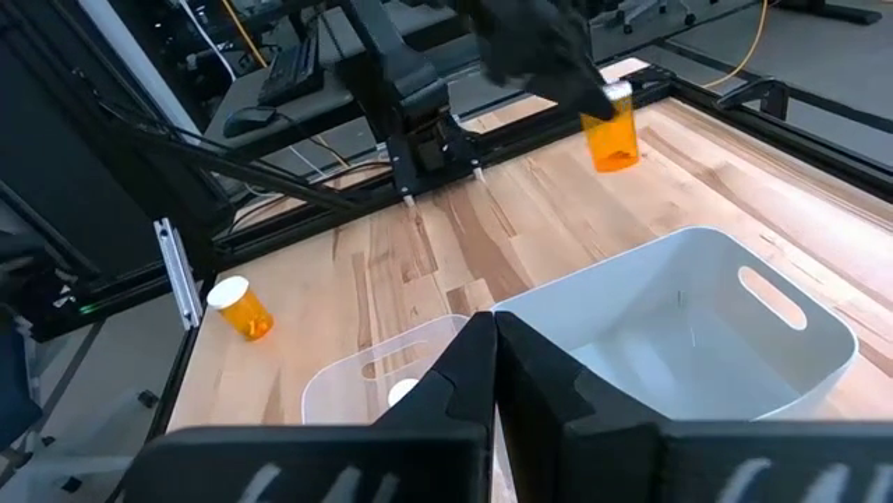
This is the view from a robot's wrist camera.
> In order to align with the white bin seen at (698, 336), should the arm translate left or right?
right
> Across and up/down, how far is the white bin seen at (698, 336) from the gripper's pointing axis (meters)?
right by 0.182 meters; down by 0.132 meters
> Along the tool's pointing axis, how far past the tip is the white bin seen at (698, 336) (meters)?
0.217 meters
